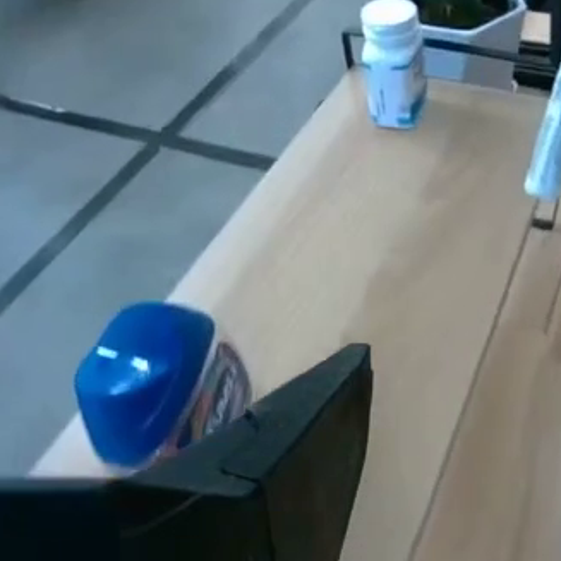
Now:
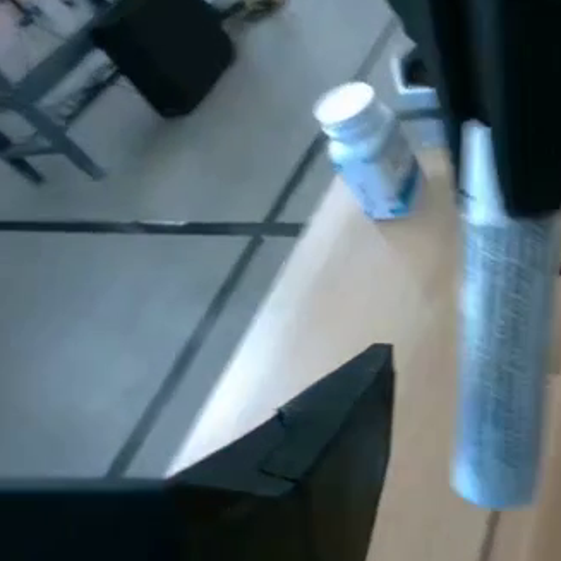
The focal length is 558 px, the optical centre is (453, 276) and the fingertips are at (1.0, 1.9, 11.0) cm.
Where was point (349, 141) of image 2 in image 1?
[385, 46]
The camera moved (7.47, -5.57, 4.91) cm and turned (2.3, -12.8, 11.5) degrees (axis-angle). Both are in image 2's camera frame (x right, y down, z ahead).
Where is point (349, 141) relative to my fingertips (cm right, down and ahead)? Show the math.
Match in image 1: (385, 46)
Lens distortion: small
Without the rotation = (385, 46) rotated by (-2.3, 12.8, -11.5) degrees = (468, 79)
Shift in x = 468 − 349 = 119 px
Pixels from centre = 468 − 453 = 15 px
Depth = (focal length × move right − pixels from centre × move ahead) ÷ shift = (558 × 7.47 − 15 × 4.91) ÷ 119 = (4168.26 − 73.65) ÷ 119 = 4094.61 ÷ 119 = 34.4 cm
Right of the camera = (x − centre x) × depth ÷ focal length = (349 − 453) × 34.4 ÷ 558 = -6.4 cm
Down from the camera = (y − centre y) × depth ÷ focal length = (141 − 276) × 34.4 ÷ 558 = -8.3 cm
Offset = (right, down, depth) − fingertips = (-6.4, -8.3, 34.4) − (1.0, 1.9, 11.0) = (-7.4, -10.2, 23.4) cm
Between the fingers? no
